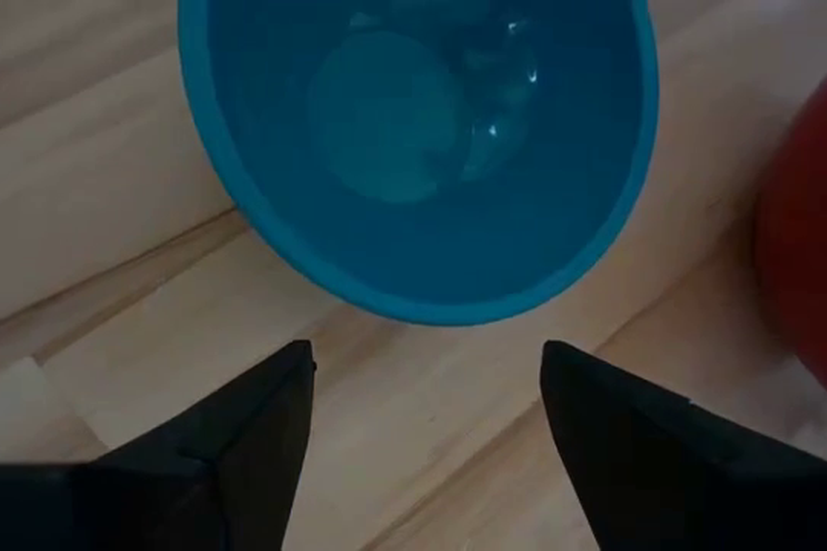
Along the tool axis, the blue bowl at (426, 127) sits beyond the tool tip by 0.11 metres.
